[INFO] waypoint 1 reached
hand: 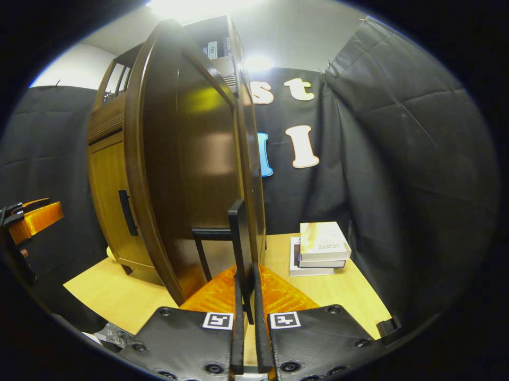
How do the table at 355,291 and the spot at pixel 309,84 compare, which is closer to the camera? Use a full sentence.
Of the table at 355,291 and the spot at pixel 309,84, the camera is closer to the table at 355,291.

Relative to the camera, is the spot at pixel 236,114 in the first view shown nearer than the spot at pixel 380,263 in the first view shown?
yes

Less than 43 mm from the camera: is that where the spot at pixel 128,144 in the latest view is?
no

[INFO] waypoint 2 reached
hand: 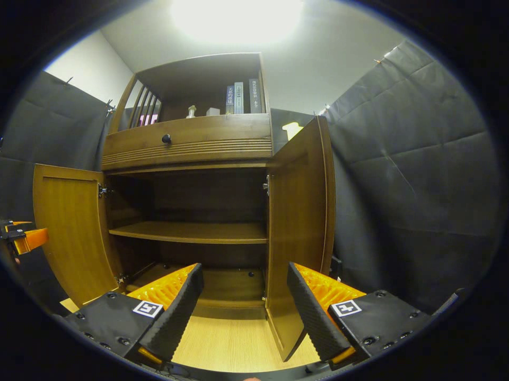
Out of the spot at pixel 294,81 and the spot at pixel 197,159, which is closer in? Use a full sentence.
Of the spot at pixel 294,81 and the spot at pixel 197,159, nearest the camera position is the spot at pixel 197,159.

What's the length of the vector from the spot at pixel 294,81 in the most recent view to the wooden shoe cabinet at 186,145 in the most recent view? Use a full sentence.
A string stretched from the spot at pixel 294,81 in the most recent view to the wooden shoe cabinet at 186,145 in the most recent view would measure 1363 mm.

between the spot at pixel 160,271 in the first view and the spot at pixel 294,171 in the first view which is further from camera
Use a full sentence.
Between the spot at pixel 160,271 in the first view and the spot at pixel 294,171 in the first view, the one lying at greater depth is the spot at pixel 294,171 in the first view.

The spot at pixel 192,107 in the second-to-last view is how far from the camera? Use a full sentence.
The spot at pixel 192,107 in the second-to-last view sits 135 mm from the camera.

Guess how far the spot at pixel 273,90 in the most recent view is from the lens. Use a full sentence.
The distance between the lens and the spot at pixel 273,90 in the most recent view is 1329 mm.

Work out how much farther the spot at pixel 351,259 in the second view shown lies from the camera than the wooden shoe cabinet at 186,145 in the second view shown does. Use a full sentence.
Taking the wooden shoe cabinet at 186,145 in the second view shown as the reference, the spot at pixel 351,259 in the second view shown is farther away by 475 mm.

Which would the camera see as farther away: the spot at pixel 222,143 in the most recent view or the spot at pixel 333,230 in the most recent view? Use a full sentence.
Of the spot at pixel 222,143 in the most recent view and the spot at pixel 333,230 in the most recent view, the camera is farther from the spot at pixel 222,143 in the most recent view.

